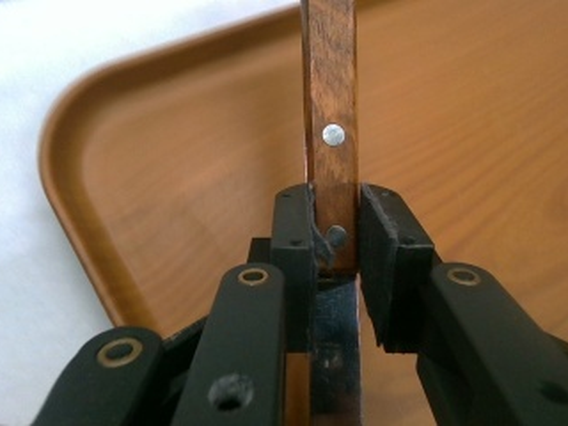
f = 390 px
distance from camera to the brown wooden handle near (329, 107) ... 97 millimeters
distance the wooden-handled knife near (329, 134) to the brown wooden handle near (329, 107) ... 7 millimeters
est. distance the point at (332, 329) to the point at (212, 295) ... 43 millimeters
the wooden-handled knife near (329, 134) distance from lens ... 98 millimeters
